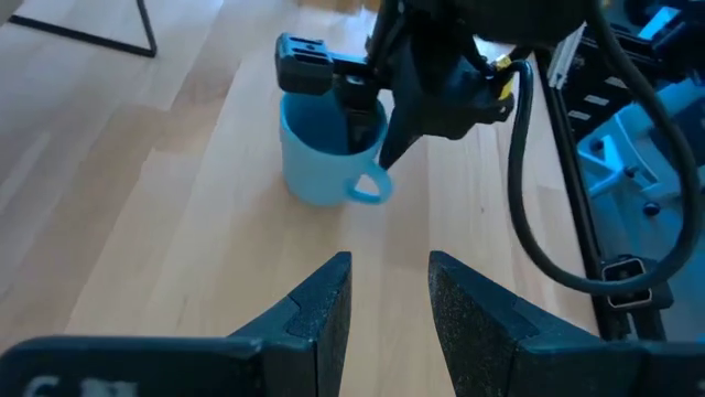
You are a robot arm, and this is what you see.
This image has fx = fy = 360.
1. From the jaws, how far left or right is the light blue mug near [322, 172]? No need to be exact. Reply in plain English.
Seen from the wrist camera, the light blue mug near [322, 172] is offset from the fingertips by 4 centimetres left.
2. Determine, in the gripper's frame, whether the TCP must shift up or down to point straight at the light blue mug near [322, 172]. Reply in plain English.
In the gripper frame, the vertical direction toward the light blue mug near [322, 172] is down.
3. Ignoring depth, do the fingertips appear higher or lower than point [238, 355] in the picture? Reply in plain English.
In the picture, the fingertips appear higher than point [238, 355].
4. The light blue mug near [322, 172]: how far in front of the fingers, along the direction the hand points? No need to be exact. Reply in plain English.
Only counting the approach direction, the light blue mug near [322, 172] is forward of the fingertip plane by 19 centimetres.
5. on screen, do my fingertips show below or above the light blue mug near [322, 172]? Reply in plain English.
In the photo, the fingertips are below the light blue mug near [322, 172].
